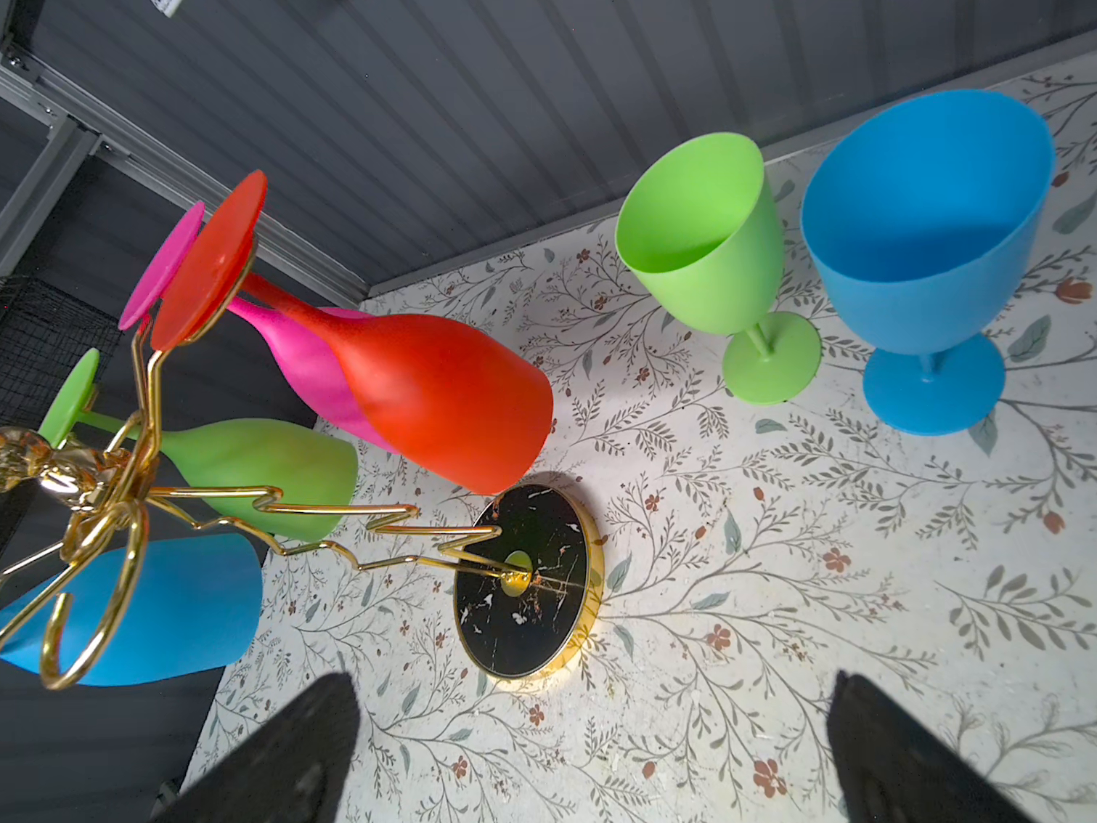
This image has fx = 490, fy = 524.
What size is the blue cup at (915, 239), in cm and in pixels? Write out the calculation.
Actual span ~ 18.0 cm
Edges: (876, 413), (950, 92)
Span in the image = sqrt((950 - 876)**2 + (413 - 92)**2) = 329 px
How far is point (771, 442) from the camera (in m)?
0.358
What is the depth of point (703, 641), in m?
0.335
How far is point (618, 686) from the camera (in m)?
0.358
